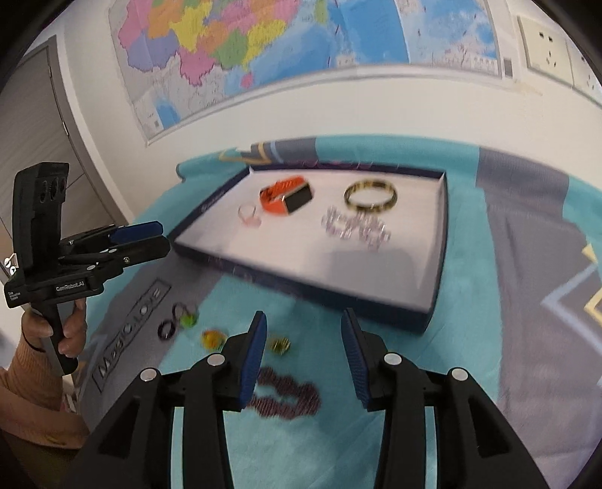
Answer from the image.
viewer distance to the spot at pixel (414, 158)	28 cm
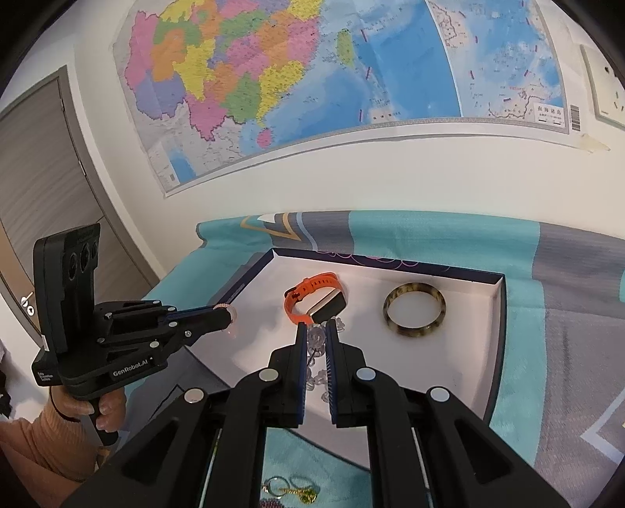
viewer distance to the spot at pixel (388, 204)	30 cm
